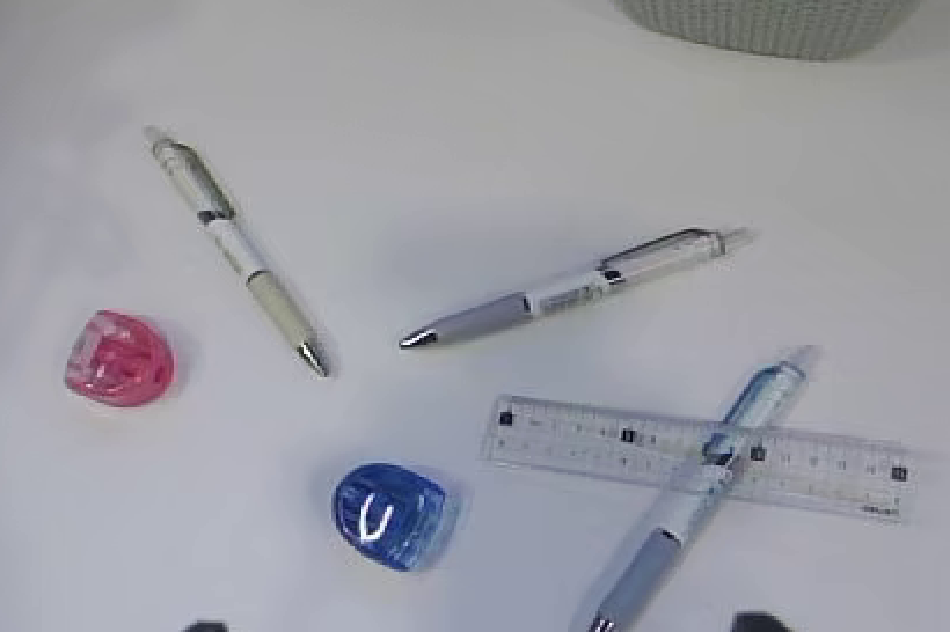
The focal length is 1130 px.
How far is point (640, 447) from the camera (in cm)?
44.3
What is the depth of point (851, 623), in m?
0.415
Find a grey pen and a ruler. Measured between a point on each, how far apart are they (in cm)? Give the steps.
Grey pen: pixel (179, 160), depth ≈ 50.5 cm
Ruler: pixel (858, 478), depth ≈ 42.7 cm
Difference across the image ≈ 30.7 cm
Depth difference = 50.5 − 42.7 = 7.8 cm
Straight-line distance = √(difference across the image² + depth difference²) = √(30.7² + 7.8²) = 31.7 cm
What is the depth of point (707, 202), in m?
0.474
